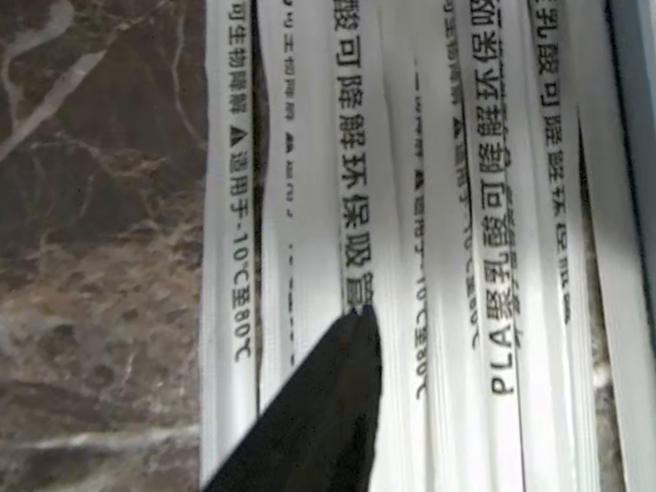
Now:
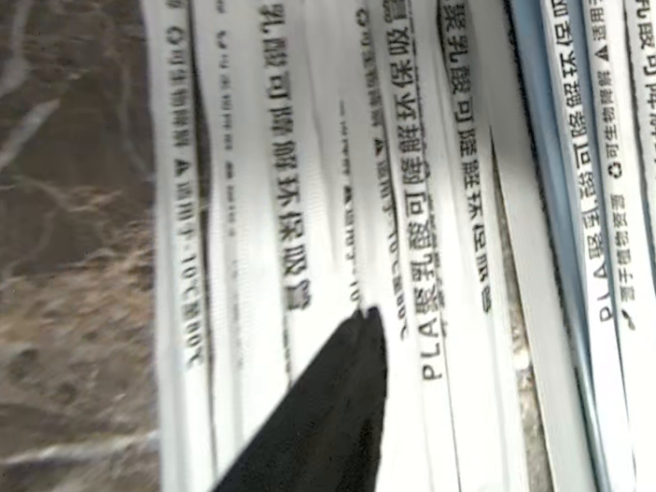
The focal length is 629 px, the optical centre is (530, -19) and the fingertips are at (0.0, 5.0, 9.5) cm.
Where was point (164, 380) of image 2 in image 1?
[208, 370]
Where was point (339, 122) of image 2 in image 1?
[413, 97]
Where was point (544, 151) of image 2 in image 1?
[638, 146]
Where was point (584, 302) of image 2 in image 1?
out of view
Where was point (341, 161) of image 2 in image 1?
[413, 142]
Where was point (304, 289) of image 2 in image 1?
[367, 283]
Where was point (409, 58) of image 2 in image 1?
[493, 30]
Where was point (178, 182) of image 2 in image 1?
[232, 153]
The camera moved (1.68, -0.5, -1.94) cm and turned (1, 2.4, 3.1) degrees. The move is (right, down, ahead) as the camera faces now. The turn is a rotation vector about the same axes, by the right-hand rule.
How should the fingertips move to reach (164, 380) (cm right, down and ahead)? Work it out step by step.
In image 1: (208, 370)
Lens distortion: small, but non-square pixels can throw off triangulation
Depth ≈ 14.7 cm
Right of the camera ≈ -8.6 cm
Down from the camera ≈ 8.8 cm
Offset = (right, down, depth) - fingertips = (-8.6, 8.8, 14.7) - (0.0, 5.0, 9.5) = (-8.6, 3.8, 5.2) cm
Between the fingers? no
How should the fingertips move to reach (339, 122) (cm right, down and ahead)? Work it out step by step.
In image 1: (413, 97)
Lens distortion: small
Corrected for the turn = (413, 97) rotated by (-1, -2.4, -3.1) degrees = (392, 116)
Shift in x = 392 - 339 = 53 px
Pixels from centre = 392 - 530 = -138 px
Depth = (focal length * move right - pixels from centre * move ahead) / shift = (629 * 1.68 - (-138) * (-1.94)) / 53 = (1056.72 - 267.72) / 53 = 789 / 53 = 14.9 cm
Right of the camera ≈ -4.5 cm
Down from the camera ≈ 3.1 cm
Offset = (right, down, depth) - fingertips = (-4.5, 3.1, 14.9) - (0.0, 5.0, 9.5) = (-4.5, -1.9, 5.4) cm
Between the fingers? no
